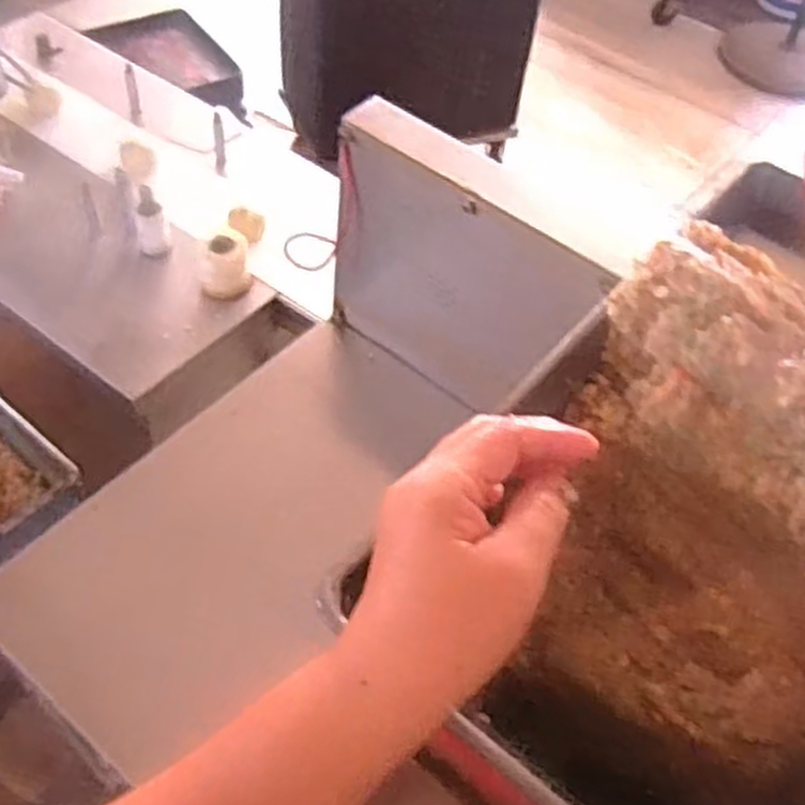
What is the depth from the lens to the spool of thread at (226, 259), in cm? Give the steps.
Edges: (225, 227), (225, 300)
Actual size across the view ≈ 10.1 cm
Size in pixels = 300 - 227 = 73 px
Focal length ≈ 850 px
Depth = focal length × actual size / size in pixels = 850 × 10.1 / 73 = 117.6 cm
